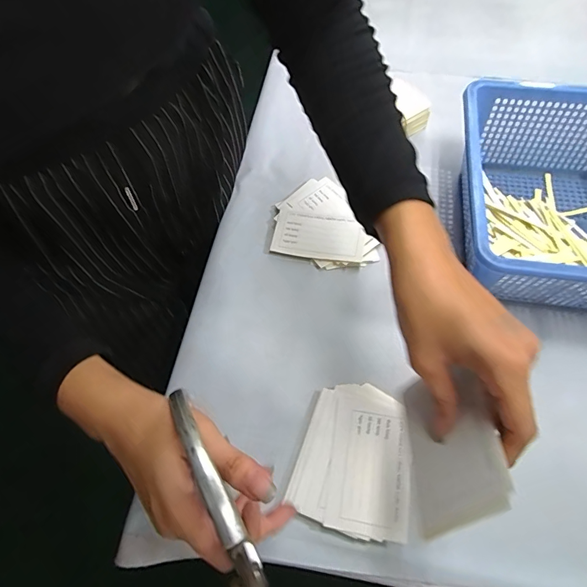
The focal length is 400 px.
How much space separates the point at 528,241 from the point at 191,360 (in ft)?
1.210

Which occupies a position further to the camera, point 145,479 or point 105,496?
point 105,496

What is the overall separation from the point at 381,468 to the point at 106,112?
35.5cm

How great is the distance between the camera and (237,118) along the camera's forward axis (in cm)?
46.6

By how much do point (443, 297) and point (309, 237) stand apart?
247 millimetres

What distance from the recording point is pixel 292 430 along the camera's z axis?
0.371m

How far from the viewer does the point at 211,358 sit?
40.6 cm

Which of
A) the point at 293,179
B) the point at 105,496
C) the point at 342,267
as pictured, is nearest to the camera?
the point at 342,267

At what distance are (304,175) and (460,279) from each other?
1.036ft

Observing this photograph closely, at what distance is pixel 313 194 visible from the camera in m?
0.484

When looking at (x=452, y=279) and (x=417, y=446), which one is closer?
(x=452, y=279)

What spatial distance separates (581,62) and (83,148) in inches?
26.58

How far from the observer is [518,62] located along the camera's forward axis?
1.937ft

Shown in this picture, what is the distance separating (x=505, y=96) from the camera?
0.436 metres

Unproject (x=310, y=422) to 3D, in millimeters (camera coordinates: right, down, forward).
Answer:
(15, 118, 371)

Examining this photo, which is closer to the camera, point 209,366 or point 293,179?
point 209,366

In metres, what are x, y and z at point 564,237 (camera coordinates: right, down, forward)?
(0.288, -0.060, 0.430)

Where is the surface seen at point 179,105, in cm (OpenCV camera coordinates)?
(-10.2, -16.9, 36.2)

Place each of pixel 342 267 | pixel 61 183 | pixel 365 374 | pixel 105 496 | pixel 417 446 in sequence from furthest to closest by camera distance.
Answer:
pixel 105 496, pixel 342 267, pixel 365 374, pixel 61 183, pixel 417 446

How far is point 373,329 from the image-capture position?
416mm

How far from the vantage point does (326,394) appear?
1.246 ft

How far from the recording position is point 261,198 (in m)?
0.497

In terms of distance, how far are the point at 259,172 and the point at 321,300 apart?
194mm
